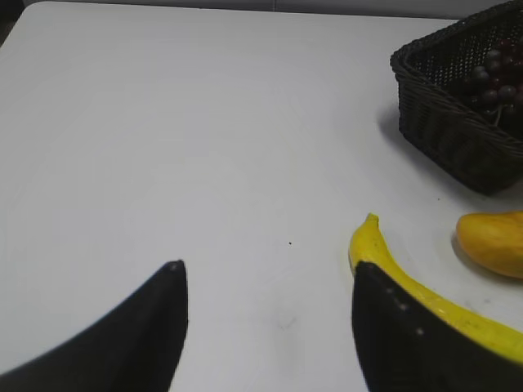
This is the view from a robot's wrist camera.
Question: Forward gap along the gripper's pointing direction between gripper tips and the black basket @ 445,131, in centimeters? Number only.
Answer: 31.1

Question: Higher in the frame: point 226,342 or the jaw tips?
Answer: the jaw tips

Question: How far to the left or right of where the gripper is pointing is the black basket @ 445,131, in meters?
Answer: 0.185 to the right

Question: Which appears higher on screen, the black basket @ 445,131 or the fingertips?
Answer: the black basket @ 445,131

